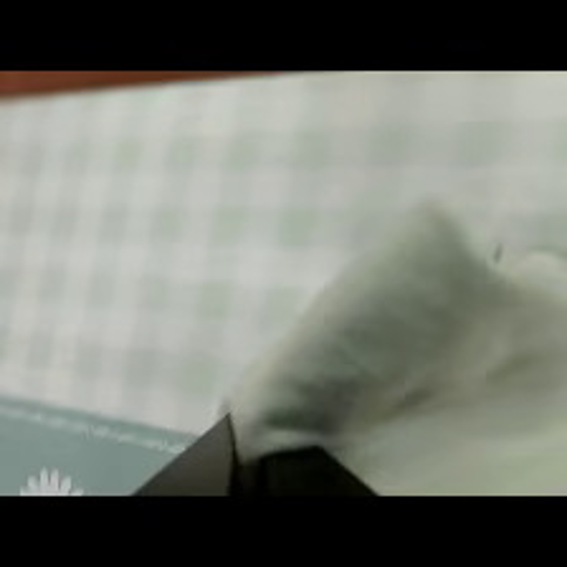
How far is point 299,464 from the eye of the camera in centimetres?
15.0

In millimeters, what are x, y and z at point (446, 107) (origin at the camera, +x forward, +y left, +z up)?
(516, -178, 184)

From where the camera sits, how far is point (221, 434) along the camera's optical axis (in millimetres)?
177

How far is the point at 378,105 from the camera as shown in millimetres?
545

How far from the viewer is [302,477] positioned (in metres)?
0.143

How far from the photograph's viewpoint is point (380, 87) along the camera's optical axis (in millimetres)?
545

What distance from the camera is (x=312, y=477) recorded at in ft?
0.464

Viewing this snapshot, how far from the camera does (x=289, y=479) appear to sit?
0.145m

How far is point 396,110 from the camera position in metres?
0.538

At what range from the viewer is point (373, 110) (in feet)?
1.797
